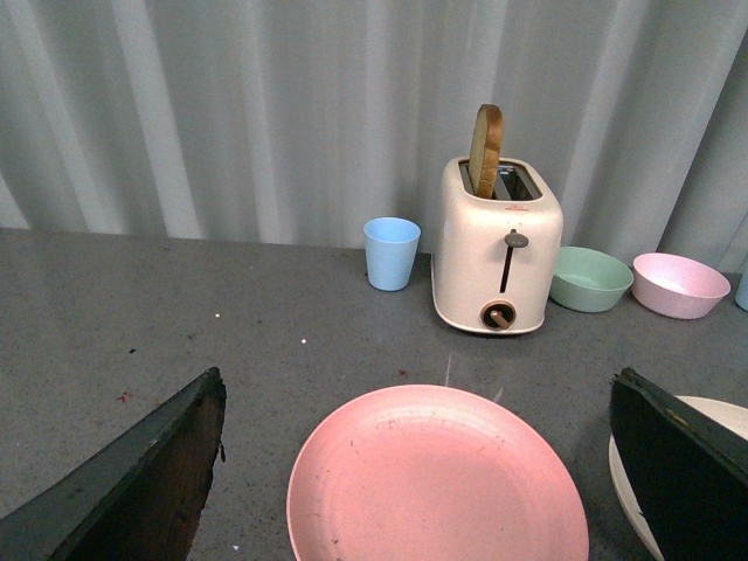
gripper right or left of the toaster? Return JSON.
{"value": "left"}

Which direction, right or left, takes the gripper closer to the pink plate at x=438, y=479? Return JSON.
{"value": "right"}

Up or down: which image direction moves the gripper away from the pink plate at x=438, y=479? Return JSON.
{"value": "up"}

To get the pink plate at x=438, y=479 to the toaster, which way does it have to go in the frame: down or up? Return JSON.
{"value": "up"}

